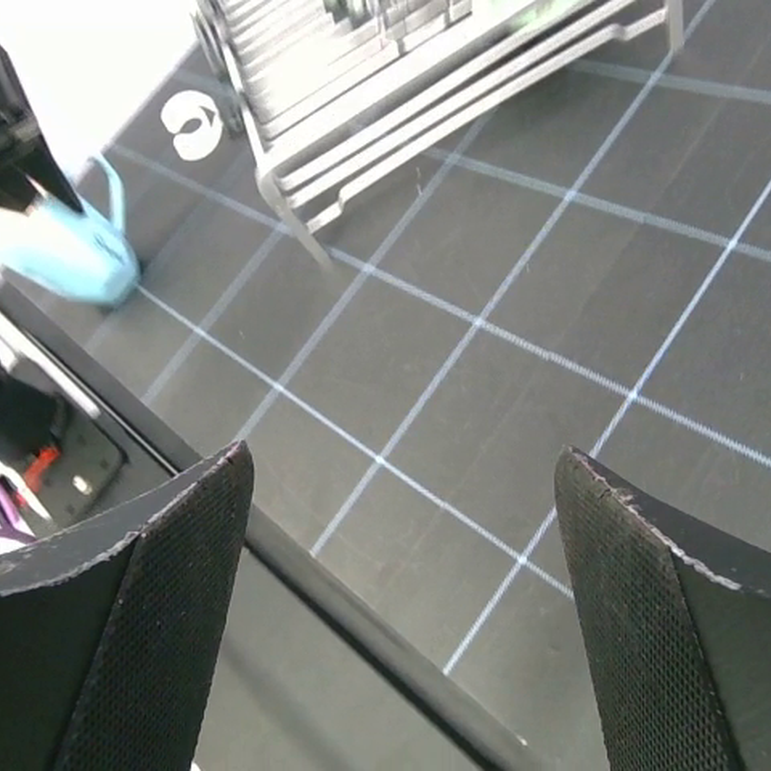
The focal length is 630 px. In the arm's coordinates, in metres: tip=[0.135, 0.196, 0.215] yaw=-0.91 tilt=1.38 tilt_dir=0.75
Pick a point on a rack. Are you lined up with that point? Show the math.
Rack: pixel (370, 97)
Spot straight below the gripper: (571, 597)
Gap right in the picture ≈ -0.072 m
Gap up in the picture ≈ 0.288 m
Picture right, in the arm's axes = (cos(yaw), sin(yaw)) = (cos(-0.91), sin(-0.91)) = (0.614, -0.790)
Picture up, in the arm's axes = (-sin(yaw), cos(yaw)) = (0.790, 0.614)
Move = gap right · picture right + gap up · picture up = -0.072 · (0.614, -0.790) + 0.288 · (0.790, 0.614) = (0.183, 0.234) m
Target = tip + move = (0.135, 0.196) + (0.183, 0.234) = (0.318, 0.430) m
Distance to move = √(0.183² + 0.234²) = 0.297 m
Lined up (within 0.02 m)? 0.297 ≥ 0.02, so no
